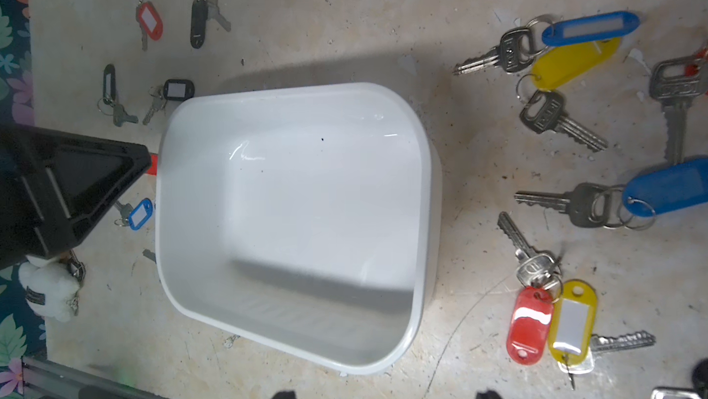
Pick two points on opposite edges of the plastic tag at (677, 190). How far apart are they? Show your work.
Physical size ≈ 2.2 cm
Endpoints: (671, 166), (682, 207)
Apparent size = √((682 − 671)² + (207 − 166)²) = 42 px
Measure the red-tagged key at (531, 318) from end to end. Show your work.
Physical size ≈ 4.8 cm
Endpoints: (522, 364), (538, 288)
Apparent size = √((538 − 522)² + (364 − 288)²) = 78 px
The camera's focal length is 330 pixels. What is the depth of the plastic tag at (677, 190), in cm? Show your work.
Distance from the camera = focal length × physical size / apparent size = 330 × 2.2 / 42 = 17.3 cm
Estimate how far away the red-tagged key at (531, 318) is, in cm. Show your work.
Distance from the camera = focal length × physical size / apparent size = 330 × 4.8 / 78 = 20.3 cm
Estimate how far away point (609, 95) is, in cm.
19.3
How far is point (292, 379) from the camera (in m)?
0.306
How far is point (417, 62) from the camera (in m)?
0.243
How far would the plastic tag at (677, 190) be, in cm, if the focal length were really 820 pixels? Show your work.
Distance from the camera = focal length × physical size / apparent size = 820 × 2.2 / 42 = 43.0 cm
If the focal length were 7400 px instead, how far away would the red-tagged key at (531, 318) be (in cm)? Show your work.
Distance from the camera = focal length × physical size / apparent size = 7400 × 4.8 / 78 = 455.4 cm
